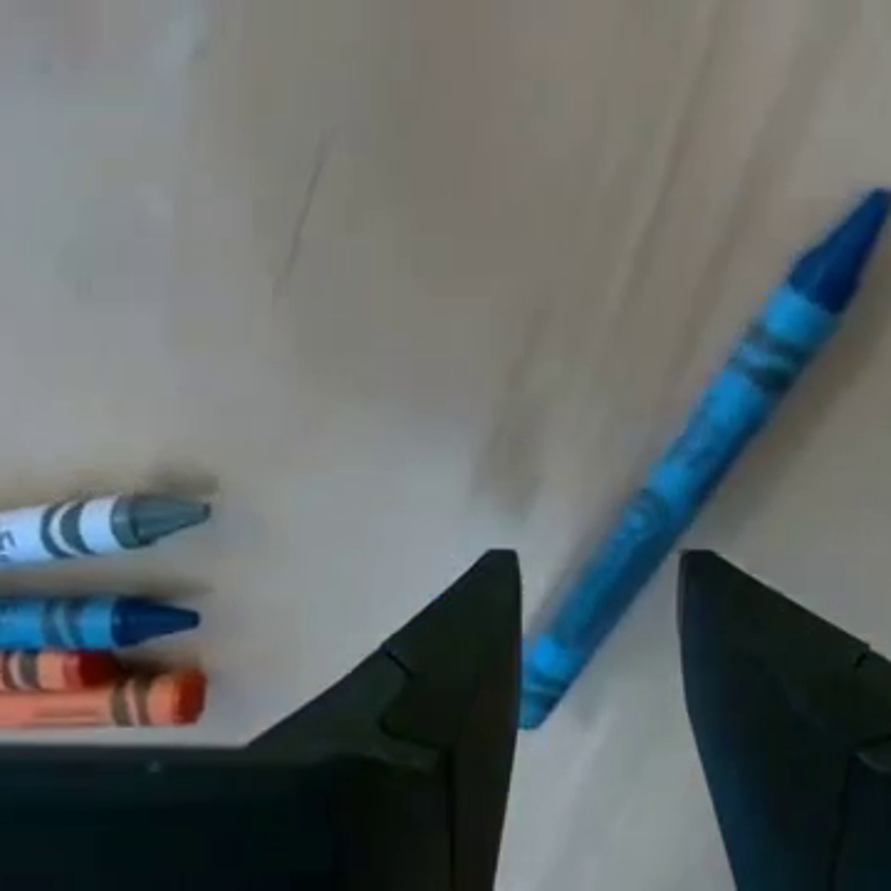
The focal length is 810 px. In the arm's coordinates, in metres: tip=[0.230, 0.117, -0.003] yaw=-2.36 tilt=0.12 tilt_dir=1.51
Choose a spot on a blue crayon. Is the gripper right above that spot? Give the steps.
Blue crayon: at (726, 441)
Where the gripper would land: (609, 565)
Gap right in the picture ≈ 0.014 m
Gap up in the picture ≈ 0.020 m
Picture right, in the arm's axes = (cos(yaw), sin(yaw)) = (cos(-2.36), sin(-2.36)) = (-0.710, -0.704)
Picture up, in the arm's axes = (-sin(yaw), cos(yaw)) = (0.704, -0.710)
Move = gap right × picture right + gap up × picture up = 0.014 × (-0.710, -0.704) + 0.020 × (0.704, -0.710) = (0.004, -0.024) m
Target = tip + move = (0.230, 0.117) + (0.004, -0.024) = (0.234, 0.093) m
Distance to move = √(0.004² + (-0.024)²) = 0.024 m
Lined up (within 0.02 m)? 0.024 ≥ 0.02, so no
